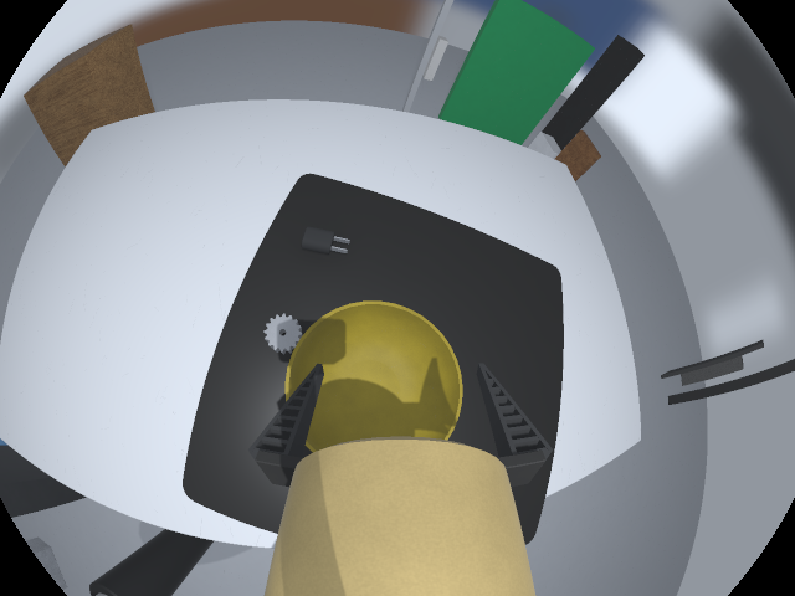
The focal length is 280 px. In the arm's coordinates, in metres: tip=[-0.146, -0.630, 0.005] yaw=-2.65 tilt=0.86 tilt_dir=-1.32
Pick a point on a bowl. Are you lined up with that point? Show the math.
Bowl: at (378, 375)
Where the gripper would land if it went straight down: (371, 381)
Offset right in the picture ≈ 0.006 m
Offset up in the picture ≈ 0.006 m
Picture right, in the arm's axes = (cos(yaw), sin(yaw)) = (cos(-2.65), sin(-2.65)) = (-0.882, -0.472)
Picture up, in the arm's axes = (-sin(yaw), cos(yaw)) = (0.472, -0.882)
Move = offset right × picture right + offset up × picture up = 0.006 × (-0.882, -0.472) + 0.006 × (0.472, -0.882) = (-0.002, -0.008) m
New position = tip + move = (-0.146, -0.630) + (-0.002, -0.008) = (-0.148, -0.638) m
Length of the move = √((-0.002)² + (-0.008)²) = 0.008 m
Lined up (within 0.02 m)? 0.008 < 0.02, so yes
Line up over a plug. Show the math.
Plug: at (322, 241)
Where the gripper would land if it went straight down: (371, 381)
Offset right in the picture ≈ -0.059 m
Offset up in the picture ≈ 0.137 m
Picture right, in the arm's axes = (cos(yaw), sin(yaw)) = (cos(-2.65), sin(-2.65)) = (-0.882, -0.472)
Picture up, in the arm's axes = (-sin(yaw), cos(yaw)) = (0.472, -0.882)
Move = offset right × picture right + offset up × picture up = -0.059 × (-0.882, -0.472) + 0.137 × (0.472, -0.882) = (0.117, -0.093) m
New position = tip + move = (-0.146, -0.630) + (0.117, -0.093) = (-0.029, -0.723) m
Length of the move = √(0.117² + (-0.093)²) = 0.149 m
Lined up already (within 0.02 m)? 0.149 ≥ 0.02, so no
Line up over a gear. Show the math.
Gear: at (280, 329)
Where the gripper would land if it went straight down: (371, 381)
Offset right in the picture ≈ -0.088 m
Offset up in the picture ≈ 0.040 m
Picture right, in the arm's axes = (cos(yaw), sin(yaw)) = (cos(-2.65), sin(-2.65)) = (-0.882, -0.472)
Picture up, in the arm's axes = (-sin(yaw), cos(yaw)) = (0.472, -0.882)
Move = offset right × picture right + offset up × picture up = -0.088 × (-0.882, -0.472) + 0.040 × (0.472, -0.882) = (0.096, 0.006) m
New position = tip + move = (-0.146, -0.630) + (0.096, 0.006) = (-0.050, -0.624) m
Length of the move = √(0.096² + 0.006²) = 0.096 m
Lined up already (within 0.02 m)? 0.096 ≥ 0.02, so no
